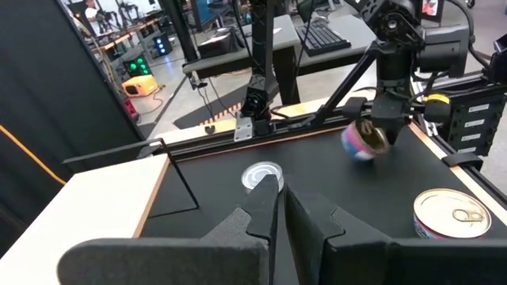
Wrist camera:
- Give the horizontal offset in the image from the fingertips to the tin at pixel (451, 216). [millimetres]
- 269 millimetres to the right.
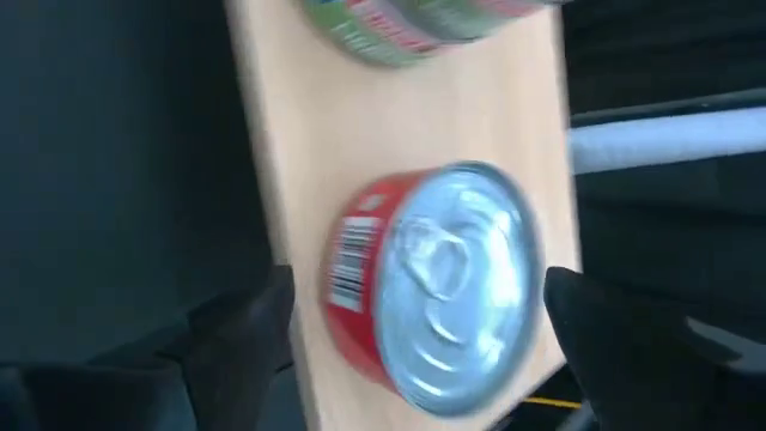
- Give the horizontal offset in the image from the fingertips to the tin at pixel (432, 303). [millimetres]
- 3 millimetres to the right.
